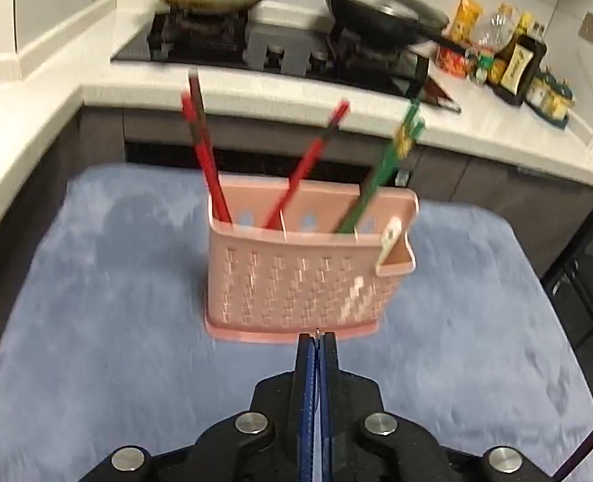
The blue-covered table seen at column 479, row 371 vs the surface at column 582, row 112: is the first one farther from the camera?

no

In terms of distance to the camera, which is greater: the surface at column 371, row 296 or the surface at column 69, row 169?

the surface at column 69, row 169

How far are the surface at column 371, row 296 and the blue-covered table seen at column 479, row 371 from each other?

170 mm

